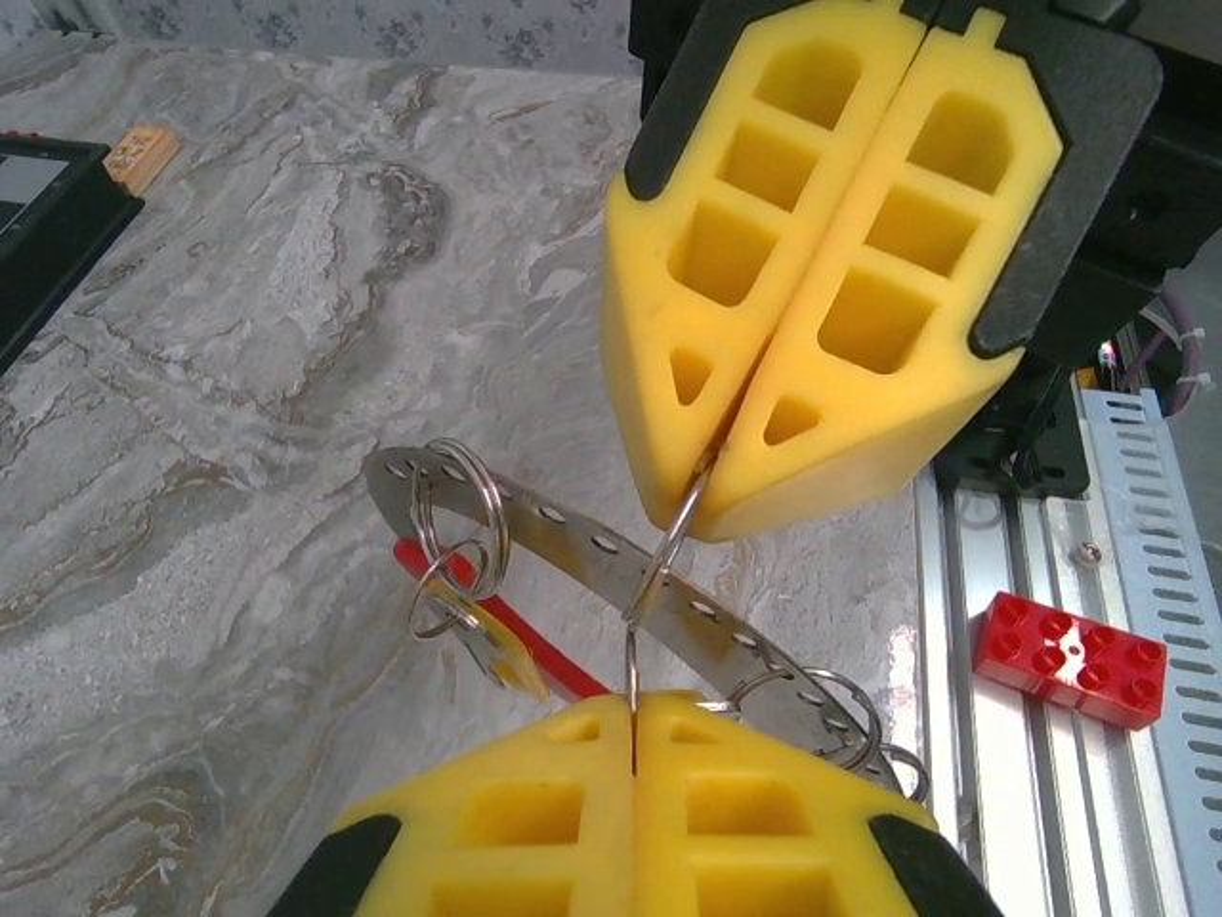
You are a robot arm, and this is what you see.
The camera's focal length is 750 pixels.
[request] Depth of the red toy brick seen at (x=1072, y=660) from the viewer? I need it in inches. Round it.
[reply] About 12 in.
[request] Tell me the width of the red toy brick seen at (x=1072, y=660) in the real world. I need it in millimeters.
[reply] About 36 mm.
